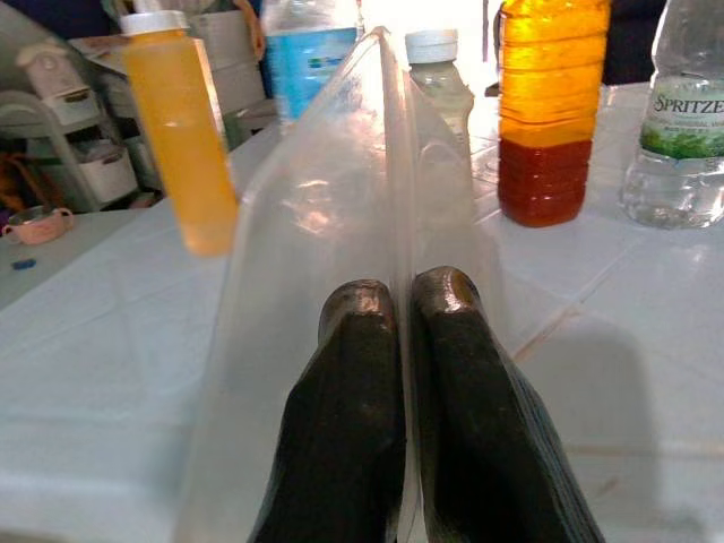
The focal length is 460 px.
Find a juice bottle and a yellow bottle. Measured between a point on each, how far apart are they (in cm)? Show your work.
Juice bottle: at (554, 39), depth ~ 26.9 cm
Yellow bottle: at (166, 67), depth ~ 28.9 cm
Difference in the image plane ~ 23.9 cm
Depth difference = 28.9 - 26.9 = 2.0 cm
Distance = sqrt(difference in the image plane**2 + depth difference**2) = sqrt(23.9**2 + 2.0**2) = 24.0 cm
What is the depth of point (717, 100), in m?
0.261
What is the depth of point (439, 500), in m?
0.064
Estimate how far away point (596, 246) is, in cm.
29.0
